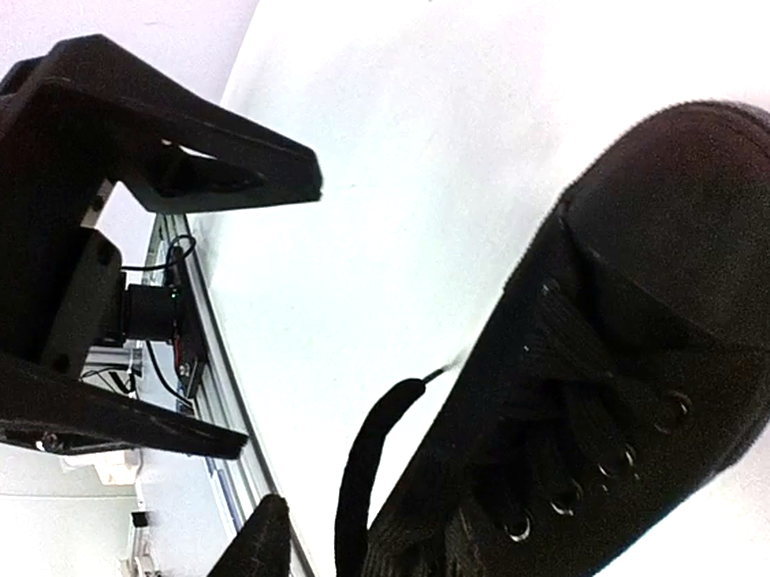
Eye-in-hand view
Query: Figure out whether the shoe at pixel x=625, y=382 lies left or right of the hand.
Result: Right for the shoe at pixel x=625, y=382.
